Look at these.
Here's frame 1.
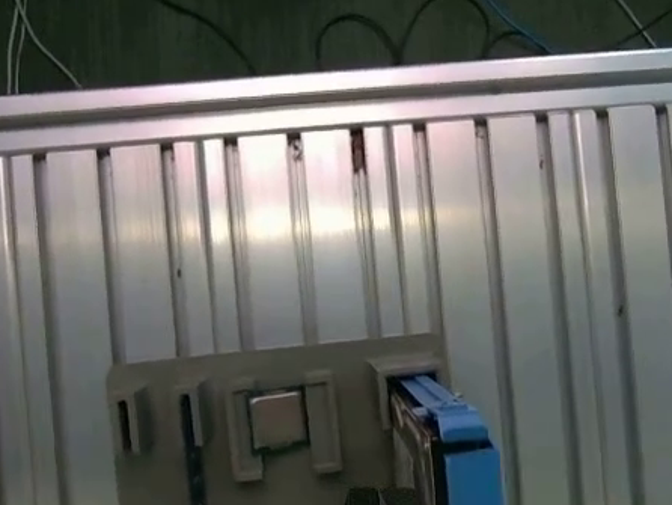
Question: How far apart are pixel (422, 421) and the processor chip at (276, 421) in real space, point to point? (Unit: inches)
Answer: 5.5

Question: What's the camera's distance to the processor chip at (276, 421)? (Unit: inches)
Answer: 13.8

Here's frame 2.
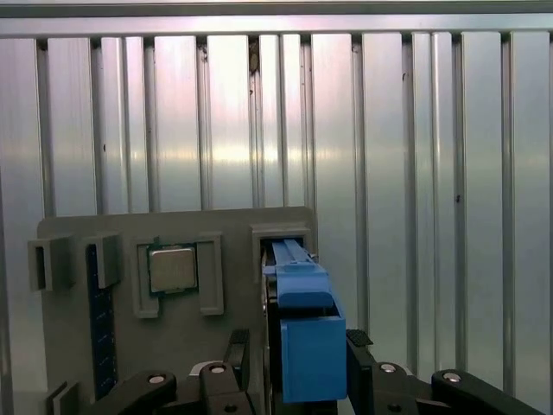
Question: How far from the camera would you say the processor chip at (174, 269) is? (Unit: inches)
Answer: 9.7

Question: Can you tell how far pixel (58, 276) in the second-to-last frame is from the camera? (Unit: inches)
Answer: 14.6

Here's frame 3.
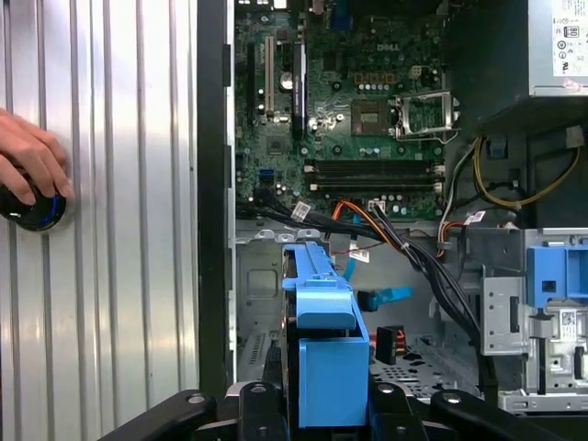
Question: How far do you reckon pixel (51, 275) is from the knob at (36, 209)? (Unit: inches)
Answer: 3.5

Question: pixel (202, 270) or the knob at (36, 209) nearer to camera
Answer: pixel (202, 270)

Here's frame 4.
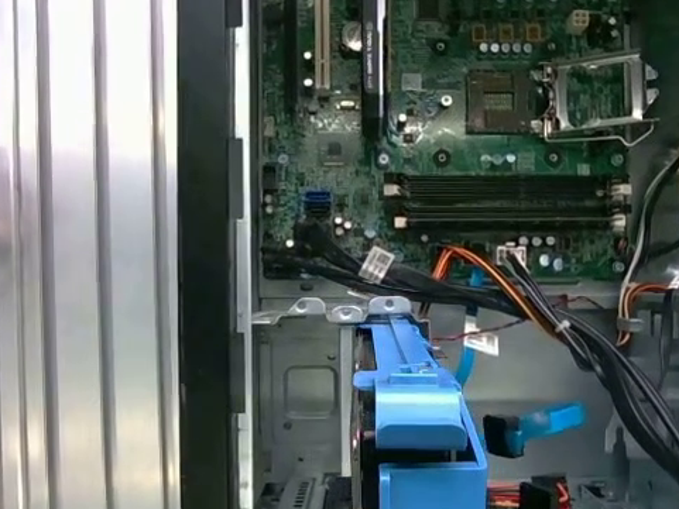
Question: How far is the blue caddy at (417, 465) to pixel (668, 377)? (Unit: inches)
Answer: 13.3

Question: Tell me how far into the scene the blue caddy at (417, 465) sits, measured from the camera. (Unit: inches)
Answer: 4.2

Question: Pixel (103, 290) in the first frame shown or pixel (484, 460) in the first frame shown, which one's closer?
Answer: pixel (484, 460) in the first frame shown

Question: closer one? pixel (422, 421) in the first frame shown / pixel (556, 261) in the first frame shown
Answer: pixel (422, 421) in the first frame shown

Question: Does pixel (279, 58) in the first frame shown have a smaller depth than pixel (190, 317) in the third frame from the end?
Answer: no

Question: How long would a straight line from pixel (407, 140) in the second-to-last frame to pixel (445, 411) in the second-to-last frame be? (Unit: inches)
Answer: 14.1

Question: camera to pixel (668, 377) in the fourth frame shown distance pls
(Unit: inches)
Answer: 14.5

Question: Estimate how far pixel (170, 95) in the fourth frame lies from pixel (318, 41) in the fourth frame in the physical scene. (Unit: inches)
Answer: 4.5

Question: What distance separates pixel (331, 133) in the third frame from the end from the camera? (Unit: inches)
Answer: 10.5

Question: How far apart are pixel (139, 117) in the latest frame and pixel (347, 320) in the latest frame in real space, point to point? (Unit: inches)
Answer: 10.1

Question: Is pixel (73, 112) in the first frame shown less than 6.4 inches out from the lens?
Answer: no

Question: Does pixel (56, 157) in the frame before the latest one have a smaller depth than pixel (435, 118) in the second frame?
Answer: no

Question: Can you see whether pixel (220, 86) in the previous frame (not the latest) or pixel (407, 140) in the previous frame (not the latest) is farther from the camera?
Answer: pixel (407, 140) in the previous frame (not the latest)

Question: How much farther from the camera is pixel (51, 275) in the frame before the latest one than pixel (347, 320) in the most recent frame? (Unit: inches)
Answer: 8.2

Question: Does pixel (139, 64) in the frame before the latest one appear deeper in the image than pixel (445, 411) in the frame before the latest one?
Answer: yes

